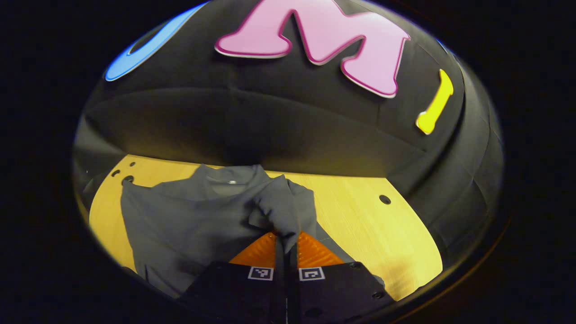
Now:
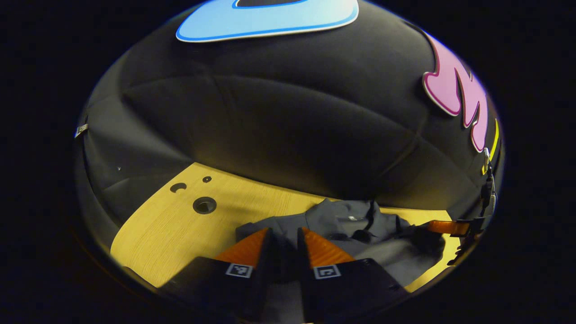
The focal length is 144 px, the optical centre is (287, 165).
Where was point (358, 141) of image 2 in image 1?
[189, 112]
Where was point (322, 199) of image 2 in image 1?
[201, 166]
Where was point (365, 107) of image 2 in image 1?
[180, 88]
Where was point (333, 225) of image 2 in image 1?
[202, 188]
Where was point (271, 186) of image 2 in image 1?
[171, 161]
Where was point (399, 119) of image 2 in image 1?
[208, 84]
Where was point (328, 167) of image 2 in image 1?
[185, 137]
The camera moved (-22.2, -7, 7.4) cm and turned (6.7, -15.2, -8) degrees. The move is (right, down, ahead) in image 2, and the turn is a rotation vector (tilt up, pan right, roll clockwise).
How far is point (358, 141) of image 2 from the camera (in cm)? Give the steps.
Match in image 1: (189, 112)
Lens distortion: too large to triangulate
Depth ~ 20.0 cm
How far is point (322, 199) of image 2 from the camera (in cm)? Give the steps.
Match in image 1: (201, 166)
Lens distortion: too large to triangulate
Depth ~ 34.1 cm
